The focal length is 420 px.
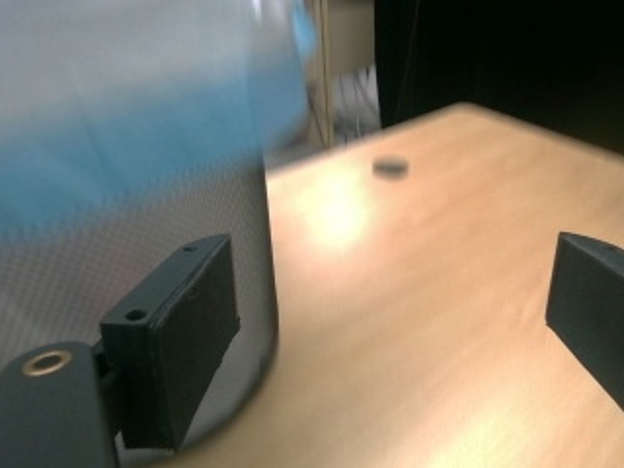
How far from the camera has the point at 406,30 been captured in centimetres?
143.0

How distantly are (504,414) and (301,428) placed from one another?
0.15 metres

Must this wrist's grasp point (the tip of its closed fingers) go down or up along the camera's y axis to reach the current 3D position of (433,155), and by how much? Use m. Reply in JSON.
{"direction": "up", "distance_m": 0.129}

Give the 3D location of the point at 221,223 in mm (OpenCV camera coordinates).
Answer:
(-49, -6, 239)

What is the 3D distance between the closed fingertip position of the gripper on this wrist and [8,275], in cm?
16.9

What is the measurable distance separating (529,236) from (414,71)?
120.7 cm

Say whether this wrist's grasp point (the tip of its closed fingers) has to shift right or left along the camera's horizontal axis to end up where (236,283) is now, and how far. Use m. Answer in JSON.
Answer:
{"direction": "left", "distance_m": 0.064}

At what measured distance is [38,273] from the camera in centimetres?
19.6

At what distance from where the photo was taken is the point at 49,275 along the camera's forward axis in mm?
199

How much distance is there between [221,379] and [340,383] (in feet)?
0.32

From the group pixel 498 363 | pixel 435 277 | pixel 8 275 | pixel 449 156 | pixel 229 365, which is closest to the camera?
pixel 8 275

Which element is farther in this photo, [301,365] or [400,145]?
[400,145]

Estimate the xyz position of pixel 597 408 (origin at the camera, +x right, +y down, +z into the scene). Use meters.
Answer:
(0.209, 0.128, 0.289)

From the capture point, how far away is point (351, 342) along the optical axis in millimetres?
359

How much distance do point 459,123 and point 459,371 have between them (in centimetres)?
52.4

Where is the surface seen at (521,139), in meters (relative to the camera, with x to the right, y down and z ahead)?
(0.345, -0.156, 0.666)

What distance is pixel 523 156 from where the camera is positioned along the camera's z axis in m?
0.61

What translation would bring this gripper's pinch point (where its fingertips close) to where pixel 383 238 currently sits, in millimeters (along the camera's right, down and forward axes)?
(62, -2, 363)

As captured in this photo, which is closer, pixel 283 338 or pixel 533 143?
pixel 283 338

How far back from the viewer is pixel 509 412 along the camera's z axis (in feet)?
0.97

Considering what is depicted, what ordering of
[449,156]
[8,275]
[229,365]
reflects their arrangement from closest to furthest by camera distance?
[8,275] → [229,365] → [449,156]

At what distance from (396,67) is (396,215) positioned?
119.1 centimetres

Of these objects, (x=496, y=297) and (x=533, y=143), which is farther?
(x=533, y=143)

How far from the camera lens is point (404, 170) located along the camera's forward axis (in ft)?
1.96

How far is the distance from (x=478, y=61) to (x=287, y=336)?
1.51m

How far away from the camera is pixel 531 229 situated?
1.538 feet

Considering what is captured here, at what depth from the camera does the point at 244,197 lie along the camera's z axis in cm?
24.9
